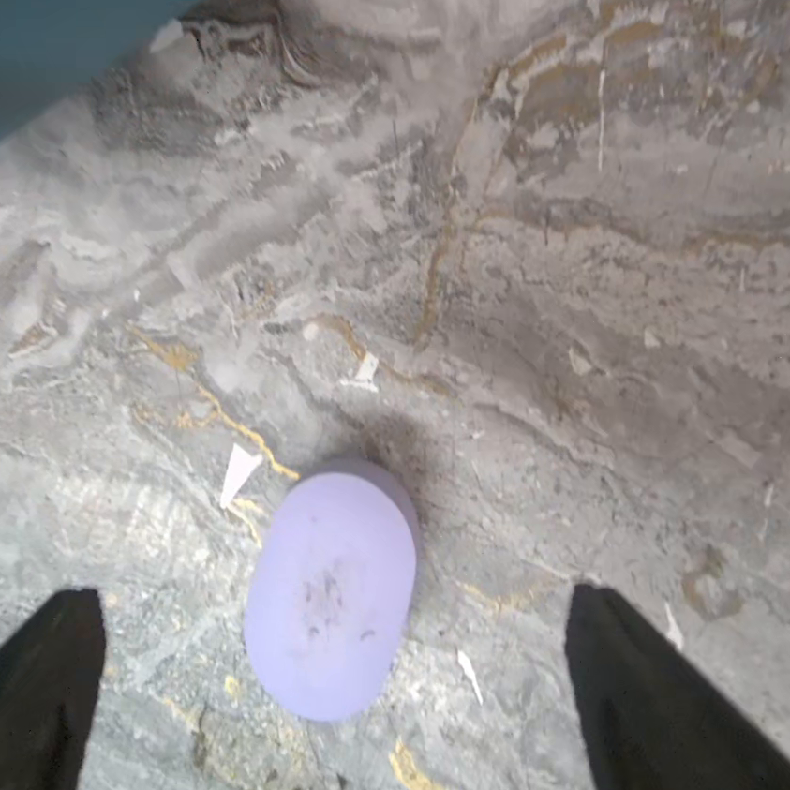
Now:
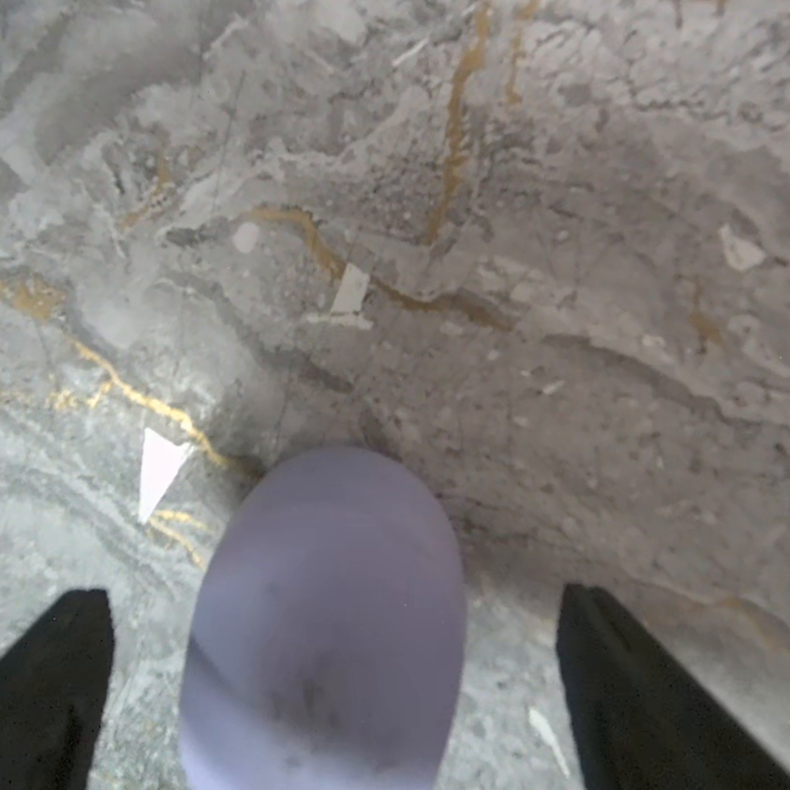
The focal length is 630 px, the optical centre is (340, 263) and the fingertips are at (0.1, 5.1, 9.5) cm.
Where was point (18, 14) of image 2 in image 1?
[197, 196]
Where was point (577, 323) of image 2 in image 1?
[493, 397]
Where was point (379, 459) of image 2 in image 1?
[377, 470]
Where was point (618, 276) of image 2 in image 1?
[515, 372]
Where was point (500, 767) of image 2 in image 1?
[438, 696]
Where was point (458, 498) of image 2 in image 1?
[421, 500]
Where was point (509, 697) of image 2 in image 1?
[445, 642]
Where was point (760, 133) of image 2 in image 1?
[587, 302]
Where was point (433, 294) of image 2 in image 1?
[414, 374]
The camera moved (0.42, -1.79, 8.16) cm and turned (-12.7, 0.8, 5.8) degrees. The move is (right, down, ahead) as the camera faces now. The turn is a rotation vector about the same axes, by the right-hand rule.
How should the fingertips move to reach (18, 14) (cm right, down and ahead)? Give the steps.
In image 1: (197, 196)
Lens distortion: small
Without the rotation = (197, 196) rotated by (12.7, -0.8, -5.8) degrees = (167, 65)
Shift in x = 167 - 18 = 149 px
Pixels from centre = 167 - 340 = -173 px
Depth = (focal length * move right - pixels from centre * move ahead) / shift = (630 * 0.42 - (-173) * 8.16) / 149 = (264.6 - (-1411.68)) / 149 = 1676.28 / 149 = 11.3 cm
Right of the camera ~ -5.8 cm
Down from the camera ~ -4.2 cm
Offset = (right, down, depth) - fingertips = (-5.8, -4.2, 11.3) - (0.1, 5.1, 9.5) = (-5.9, -9.3, 1.8) cm
Would closing now pinch that exact spot? no
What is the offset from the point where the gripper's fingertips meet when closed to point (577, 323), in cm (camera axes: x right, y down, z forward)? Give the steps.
In image 1: (493, 397)
Lens distortion: small
Without the rotation = (493, 397) rotated by (12.7, -0.8, -5.8) degrees = (486, 240)
Shift in x = 486 - 577 = -91 px
Pixels from centre = 486 - 340 = 146 px
Depth = (focal length * move right - pixels from centre * move ahead) / shift = (630 * 0.42 - 146 * 8.16) / (-91) = (264.6 - 1191.36) / (-91) = -926.76 / (-91) = 10.2 cm
Right of the camera = (x - centre x) * depth / focal length = (577 - 340) * 10.2 / 630 = 3.8 cm
Down from the camera = (y - centre y) * depth / focal length = (323 - 263) * 10.2 / 630 = 1.0 cm
Offset = (right, down, depth) - fingertips = (3.8, 1.0, 10.2) - (0.1, 5.1, 9.5) = (3.7, -4.1, 0.7) cm
Would closing now pinch that exact spot? no
